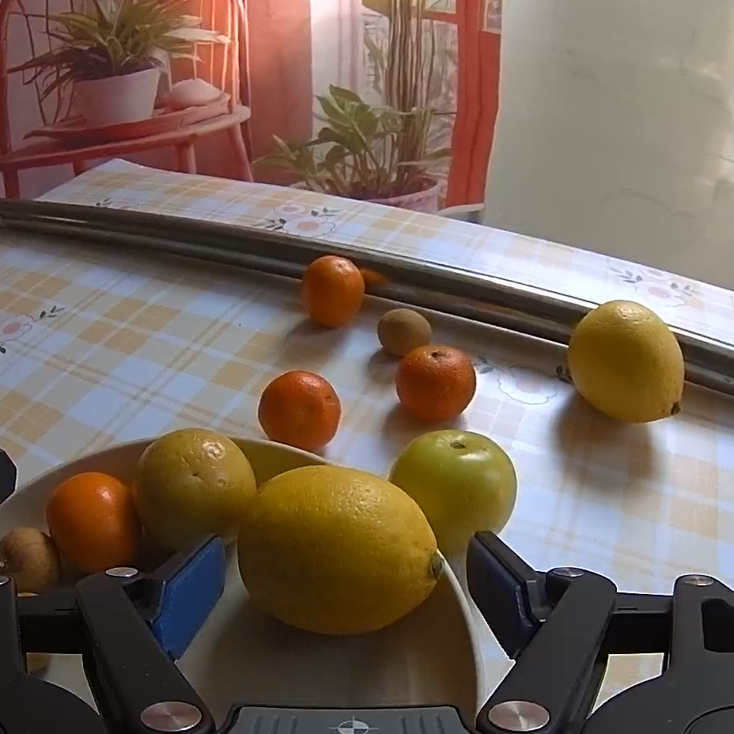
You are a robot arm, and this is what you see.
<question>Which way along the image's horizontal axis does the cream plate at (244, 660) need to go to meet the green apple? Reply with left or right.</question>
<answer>right</answer>
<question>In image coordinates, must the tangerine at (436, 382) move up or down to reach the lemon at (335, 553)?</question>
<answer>down</answer>
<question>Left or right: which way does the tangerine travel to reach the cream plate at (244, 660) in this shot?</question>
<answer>left</answer>
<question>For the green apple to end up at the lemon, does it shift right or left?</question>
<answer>left</answer>
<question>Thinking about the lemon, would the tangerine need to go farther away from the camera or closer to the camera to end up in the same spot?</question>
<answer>closer</answer>
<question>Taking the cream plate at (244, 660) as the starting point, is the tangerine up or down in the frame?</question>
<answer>up</answer>
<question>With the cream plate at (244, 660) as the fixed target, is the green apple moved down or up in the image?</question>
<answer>down</answer>
